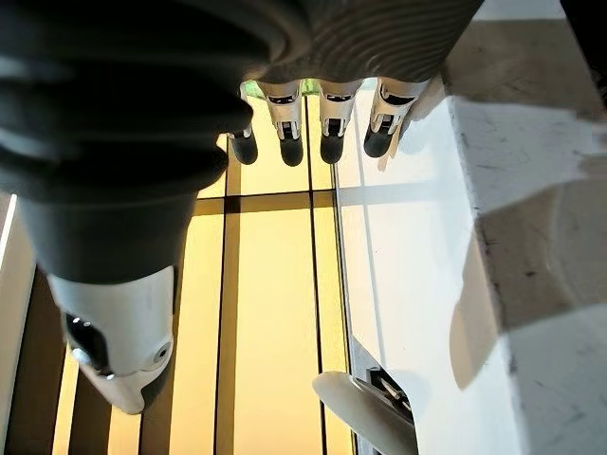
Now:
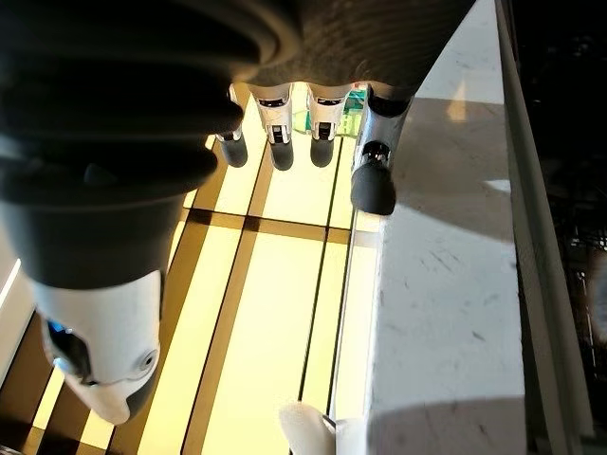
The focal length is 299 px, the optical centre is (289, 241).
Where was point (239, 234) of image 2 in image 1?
[222, 219]
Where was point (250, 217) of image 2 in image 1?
[229, 197]
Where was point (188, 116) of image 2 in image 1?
on the gripper
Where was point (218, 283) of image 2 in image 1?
[213, 268]
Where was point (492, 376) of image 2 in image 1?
out of view
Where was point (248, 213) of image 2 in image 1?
[227, 194]
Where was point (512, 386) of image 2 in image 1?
out of view
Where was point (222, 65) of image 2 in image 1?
on the gripper
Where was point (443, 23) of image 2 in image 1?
on the gripper
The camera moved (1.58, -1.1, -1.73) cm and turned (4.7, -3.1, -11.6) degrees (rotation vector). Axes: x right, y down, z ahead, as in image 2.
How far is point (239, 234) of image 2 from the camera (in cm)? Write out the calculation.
In image 1: (222, 219)
Lens distortion: small
With the camera's turn undone = (222, 219) rotated by (-4.7, 3.1, 11.6) degrees = (242, 232)
Shift in x = 242 - 239 = 3 px, too small to triangulate
Estimated depth ~ 90.0 cm
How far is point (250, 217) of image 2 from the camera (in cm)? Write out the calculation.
In image 1: (229, 197)
Lens distortion: small
With the camera's turn undone = (229, 197) rotated by (-4.7, 3.1, 11.6) degrees = (253, 213)
Shift in y = 213 - 217 = -4 px, too small to triangulate
Estimated depth ~ 89.1 cm
